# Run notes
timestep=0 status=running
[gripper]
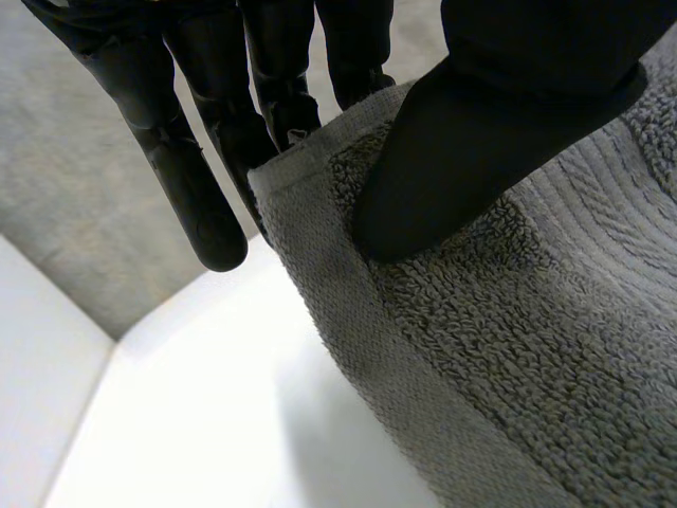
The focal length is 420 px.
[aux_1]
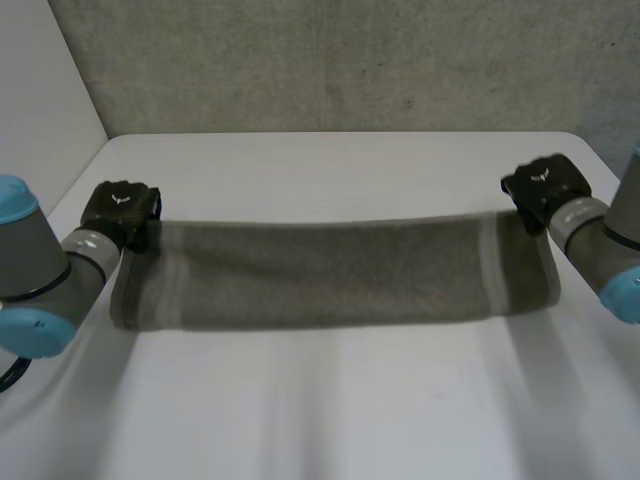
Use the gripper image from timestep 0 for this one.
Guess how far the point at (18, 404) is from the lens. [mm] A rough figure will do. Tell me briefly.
Approximately 356 mm.
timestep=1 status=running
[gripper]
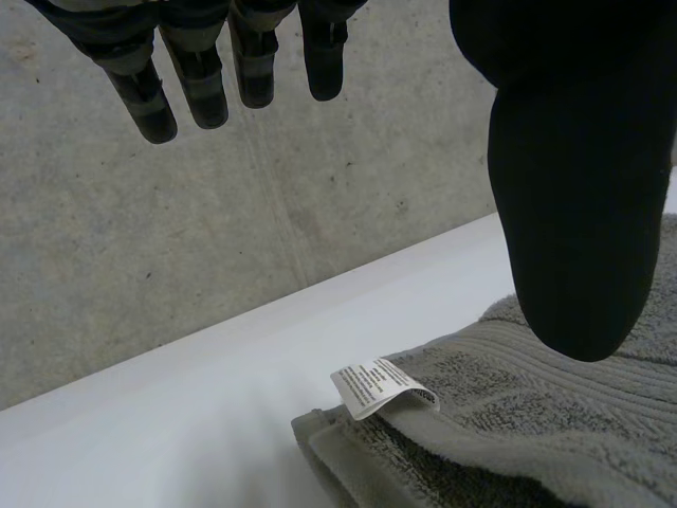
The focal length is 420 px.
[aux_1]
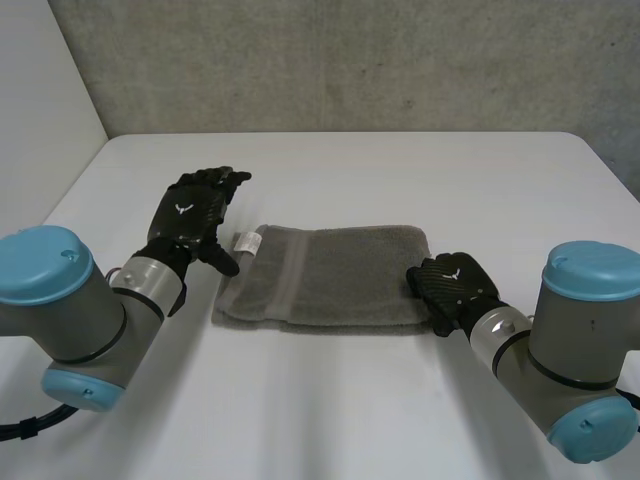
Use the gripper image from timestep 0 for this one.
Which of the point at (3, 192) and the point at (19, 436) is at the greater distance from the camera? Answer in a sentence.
The point at (3, 192) sits farther back.
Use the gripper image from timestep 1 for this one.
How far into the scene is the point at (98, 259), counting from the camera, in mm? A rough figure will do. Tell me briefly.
Roughly 551 mm from the viewpoint.
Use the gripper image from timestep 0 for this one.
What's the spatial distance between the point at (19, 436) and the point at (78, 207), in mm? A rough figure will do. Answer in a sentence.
They're about 294 mm apart.
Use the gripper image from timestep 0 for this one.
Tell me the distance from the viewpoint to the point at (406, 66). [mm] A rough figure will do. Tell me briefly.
Looks like 599 mm.
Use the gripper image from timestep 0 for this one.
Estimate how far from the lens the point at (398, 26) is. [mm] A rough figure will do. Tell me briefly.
580 mm.
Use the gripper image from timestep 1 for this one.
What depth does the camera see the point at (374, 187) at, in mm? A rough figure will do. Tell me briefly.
Close to 710 mm.
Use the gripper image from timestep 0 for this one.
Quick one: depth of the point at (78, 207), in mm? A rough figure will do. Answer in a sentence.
I'd estimate 528 mm.
